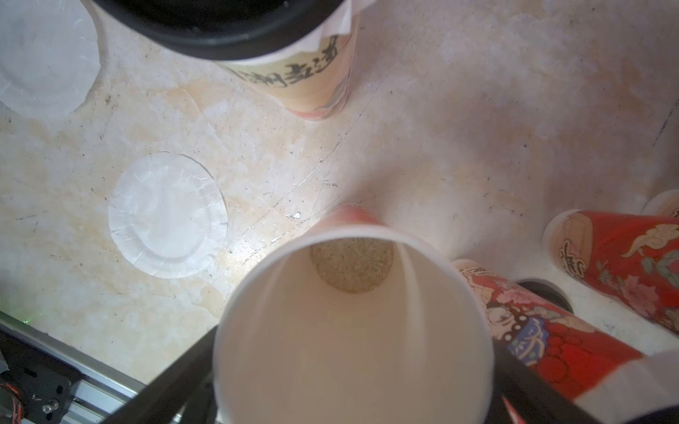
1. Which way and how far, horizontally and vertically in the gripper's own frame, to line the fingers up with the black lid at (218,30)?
left 3.1 centimeters and up 9.8 centimeters
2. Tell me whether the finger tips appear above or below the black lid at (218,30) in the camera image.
below
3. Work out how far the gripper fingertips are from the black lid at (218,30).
10.4 centimeters
